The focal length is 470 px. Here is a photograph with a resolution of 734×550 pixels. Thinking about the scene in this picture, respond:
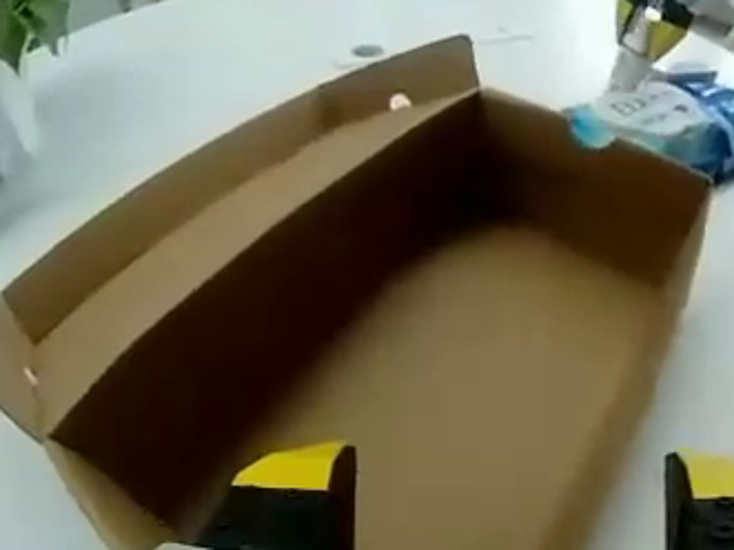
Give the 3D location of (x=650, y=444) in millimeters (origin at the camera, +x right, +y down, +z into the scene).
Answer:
(140, 91, 198)

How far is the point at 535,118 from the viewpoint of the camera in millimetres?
251

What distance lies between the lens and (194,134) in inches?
16.32

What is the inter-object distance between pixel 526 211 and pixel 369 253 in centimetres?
11.4

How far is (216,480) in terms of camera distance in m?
0.202

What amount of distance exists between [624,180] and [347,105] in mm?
227

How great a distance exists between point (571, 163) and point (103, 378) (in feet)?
0.854

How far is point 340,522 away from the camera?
92mm

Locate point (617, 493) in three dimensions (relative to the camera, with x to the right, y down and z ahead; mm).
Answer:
(113, 108, 184)

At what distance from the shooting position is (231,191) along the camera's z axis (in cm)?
32.7

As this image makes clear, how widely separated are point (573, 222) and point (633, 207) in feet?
0.142

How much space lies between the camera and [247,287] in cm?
19.6

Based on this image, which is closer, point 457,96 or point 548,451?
point 548,451

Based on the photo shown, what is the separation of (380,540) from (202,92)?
46.8 centimetres

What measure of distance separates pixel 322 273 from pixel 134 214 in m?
0.149

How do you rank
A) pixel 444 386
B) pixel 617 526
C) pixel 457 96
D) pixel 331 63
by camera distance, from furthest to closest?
pixel 331 63 > pixel 457 96 > pixel 444 386 > pixel 617 526

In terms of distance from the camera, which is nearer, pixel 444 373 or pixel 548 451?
pixel 548 451

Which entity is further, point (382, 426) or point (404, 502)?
point (382, 426)

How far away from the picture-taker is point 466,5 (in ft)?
2.209

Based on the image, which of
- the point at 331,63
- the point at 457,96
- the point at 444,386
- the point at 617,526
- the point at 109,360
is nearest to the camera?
the point at 109,360

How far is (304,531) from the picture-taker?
3.15 inches

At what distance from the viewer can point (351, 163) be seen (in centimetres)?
22.6

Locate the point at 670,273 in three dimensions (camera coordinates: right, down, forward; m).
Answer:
(0.175, 0.000, 0.233)
